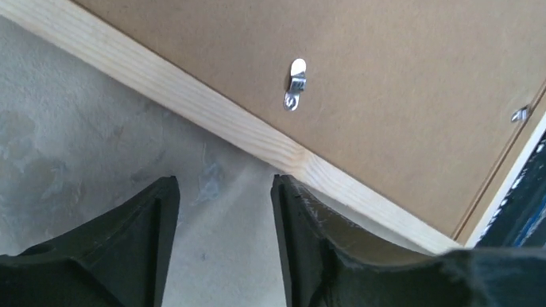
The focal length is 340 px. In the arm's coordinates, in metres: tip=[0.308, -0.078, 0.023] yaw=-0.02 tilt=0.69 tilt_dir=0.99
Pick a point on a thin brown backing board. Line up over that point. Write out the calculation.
Thin brown backing board: pixel (426, 17)
Going straight down, the gripper lands at: (216, 172)
Offset right in the picture ≈ 0.119 m
Offset up in the picture ≈ 0.073 m
Picture right, in the arm's axes = (cos(yaw), sin(yaw)) = (cos(-0.02), sin(-0.02)) = (1.000, -0.020)
Picture up, in the arm's axes = (-sin(yaw), cos(yaw)) = (0.020, 1.000)
Move = offset right × picture right + offset up × picture up = 0.119 × (1.000, -0.020) + 0.073 × (0.020, 1.000) = (0.120, 0.071) m
New position = tip + move = (0.308, -0.078) + (0.120, 0.071) = (0.428, -0.007) m
Distance to move = √(0.120² + 0.071²) = 0.139 m
Lined up before the move (within 0.02 m)? 0.139 ≥ 0.02, so no
